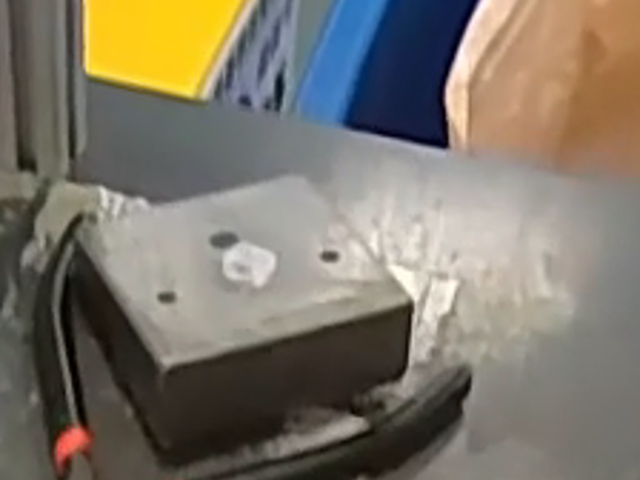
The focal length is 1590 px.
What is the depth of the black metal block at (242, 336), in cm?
39.1
